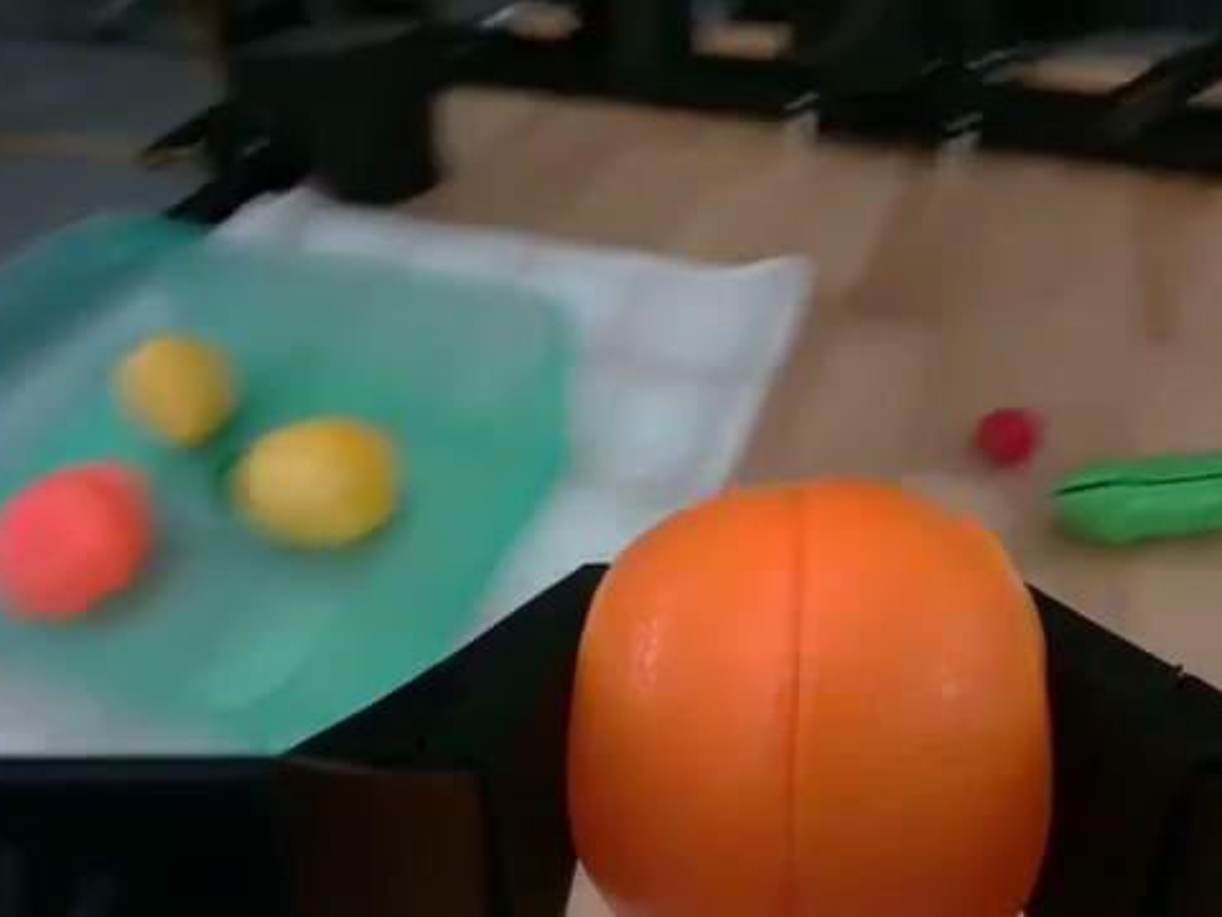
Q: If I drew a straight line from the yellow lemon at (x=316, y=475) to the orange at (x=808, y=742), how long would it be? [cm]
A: 26.3 cm.
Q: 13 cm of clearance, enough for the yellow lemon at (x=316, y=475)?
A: Yep.
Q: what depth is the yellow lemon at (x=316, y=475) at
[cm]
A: 28.9 cm.
